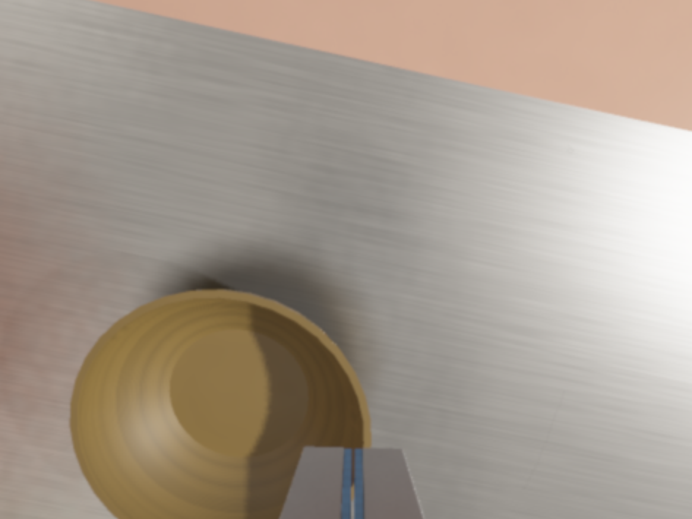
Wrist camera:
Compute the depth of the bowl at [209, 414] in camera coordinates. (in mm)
249 millimeters
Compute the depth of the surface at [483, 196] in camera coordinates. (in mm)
227 millimeters
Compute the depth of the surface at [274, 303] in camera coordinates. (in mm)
201 millimeters
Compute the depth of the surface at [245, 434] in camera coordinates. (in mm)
251 millimeters
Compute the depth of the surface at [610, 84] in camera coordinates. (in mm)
216 millimeters
